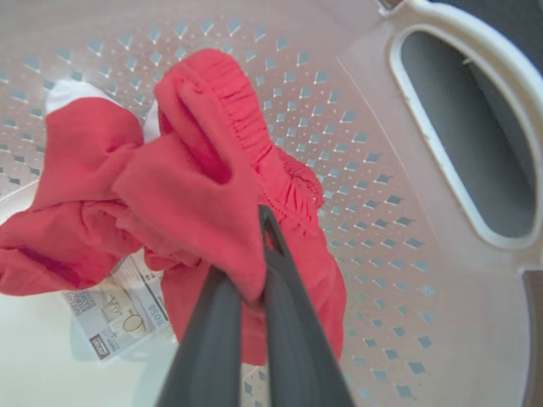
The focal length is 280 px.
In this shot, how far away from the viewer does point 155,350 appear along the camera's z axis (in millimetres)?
200

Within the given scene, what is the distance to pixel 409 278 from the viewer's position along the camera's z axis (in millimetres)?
154

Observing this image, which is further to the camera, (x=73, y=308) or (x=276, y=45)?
(x=73, y=308)

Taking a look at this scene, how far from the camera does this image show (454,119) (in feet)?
1.022

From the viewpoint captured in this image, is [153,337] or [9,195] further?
[153,337]

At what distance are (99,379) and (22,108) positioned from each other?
0.184m

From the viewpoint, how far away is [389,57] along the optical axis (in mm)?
112

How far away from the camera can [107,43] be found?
0.113 metres

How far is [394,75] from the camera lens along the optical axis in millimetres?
115

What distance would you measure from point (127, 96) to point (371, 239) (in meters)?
0.164

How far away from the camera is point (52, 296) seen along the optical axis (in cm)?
18.6

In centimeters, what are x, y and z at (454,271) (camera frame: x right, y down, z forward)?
(8.6, 3.2, 13.2)

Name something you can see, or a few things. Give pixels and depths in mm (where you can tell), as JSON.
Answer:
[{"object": "basket", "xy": [384, 170], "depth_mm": 142}, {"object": "clothing", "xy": [181, 193]}]

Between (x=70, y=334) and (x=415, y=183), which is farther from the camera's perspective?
(x=70, y=334)

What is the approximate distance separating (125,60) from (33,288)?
128mm

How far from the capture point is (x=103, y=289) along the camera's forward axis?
7.74 inches

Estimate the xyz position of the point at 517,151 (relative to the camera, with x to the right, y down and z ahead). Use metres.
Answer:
(0.249, -0.052, 0.278)

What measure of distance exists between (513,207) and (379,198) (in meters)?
0.258
